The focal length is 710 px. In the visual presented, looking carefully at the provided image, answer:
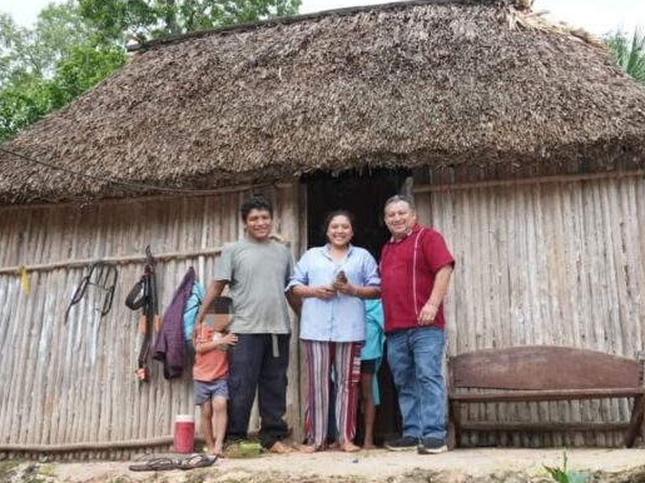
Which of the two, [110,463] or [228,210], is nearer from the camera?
[110,463]

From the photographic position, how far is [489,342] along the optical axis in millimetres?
5340

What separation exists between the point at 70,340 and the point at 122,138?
182 centimetres

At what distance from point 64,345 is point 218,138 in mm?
2213

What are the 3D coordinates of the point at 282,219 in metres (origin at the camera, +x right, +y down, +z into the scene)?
(-0.33, -0.18, 5.92)

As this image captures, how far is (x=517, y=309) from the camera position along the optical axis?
17.5 ft

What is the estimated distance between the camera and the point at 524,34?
21.4 feet

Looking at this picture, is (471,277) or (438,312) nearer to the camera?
(438,312)

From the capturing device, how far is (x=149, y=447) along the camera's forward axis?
228 inches

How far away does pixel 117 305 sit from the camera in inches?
242

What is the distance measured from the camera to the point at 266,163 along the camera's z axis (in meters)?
5.58

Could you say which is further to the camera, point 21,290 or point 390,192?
point 390,192

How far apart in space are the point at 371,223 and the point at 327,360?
3.03 meters

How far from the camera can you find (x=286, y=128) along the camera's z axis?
5851 mm

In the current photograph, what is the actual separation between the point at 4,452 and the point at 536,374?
444cm

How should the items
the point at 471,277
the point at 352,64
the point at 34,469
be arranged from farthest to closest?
the point at 352,64 > the point at 471,277 > the point at 34,469

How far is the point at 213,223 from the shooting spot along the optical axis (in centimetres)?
606

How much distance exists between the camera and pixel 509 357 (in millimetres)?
4680

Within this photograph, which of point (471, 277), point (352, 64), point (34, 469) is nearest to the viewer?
point (34, 469)

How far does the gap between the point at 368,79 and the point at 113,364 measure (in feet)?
10.7

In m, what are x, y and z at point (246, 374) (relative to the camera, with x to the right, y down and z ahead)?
(-0.52, 0.90, 4.87)

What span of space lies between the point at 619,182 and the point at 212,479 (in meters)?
3.62

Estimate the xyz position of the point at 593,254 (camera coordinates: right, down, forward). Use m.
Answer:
(2.03, 0.10, 5.28)
